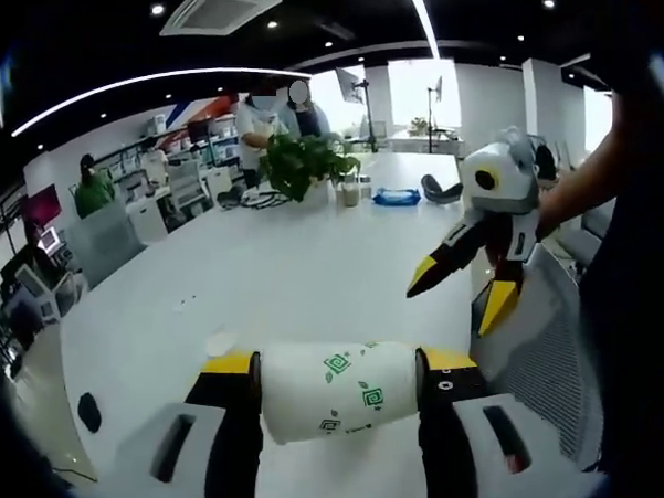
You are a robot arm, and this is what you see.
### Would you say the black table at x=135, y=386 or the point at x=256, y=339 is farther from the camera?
not in view

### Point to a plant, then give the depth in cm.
x=307, y=160, 76 centimeters

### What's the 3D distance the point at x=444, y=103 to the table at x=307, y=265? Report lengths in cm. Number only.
550

